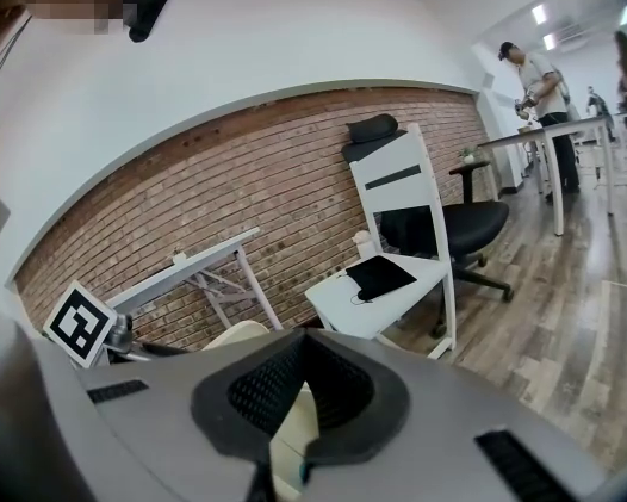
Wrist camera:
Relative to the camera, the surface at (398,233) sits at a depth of 28.8 in.
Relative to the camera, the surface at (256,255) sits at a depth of 38.3 in.
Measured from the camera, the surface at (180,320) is 34.9 in away.
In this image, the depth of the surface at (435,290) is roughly 37.7 in.
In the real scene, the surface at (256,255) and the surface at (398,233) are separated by 28.8 in, point to point.
